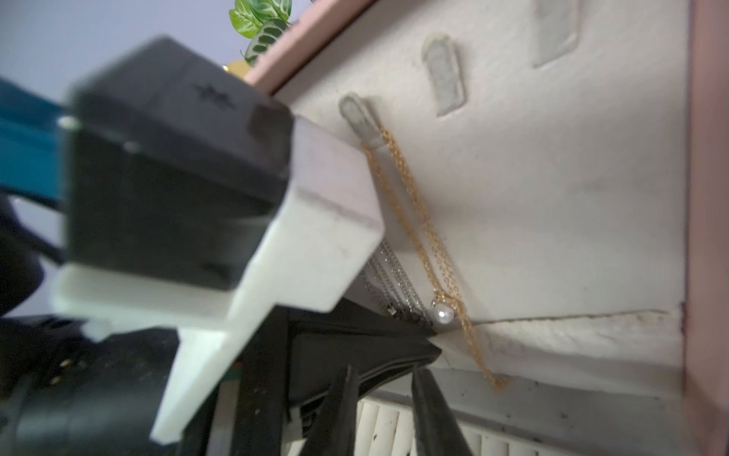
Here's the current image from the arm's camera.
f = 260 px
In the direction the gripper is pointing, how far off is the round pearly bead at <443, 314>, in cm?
4.4 cm.
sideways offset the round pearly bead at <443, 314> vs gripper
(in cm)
3.9 cm to the right.
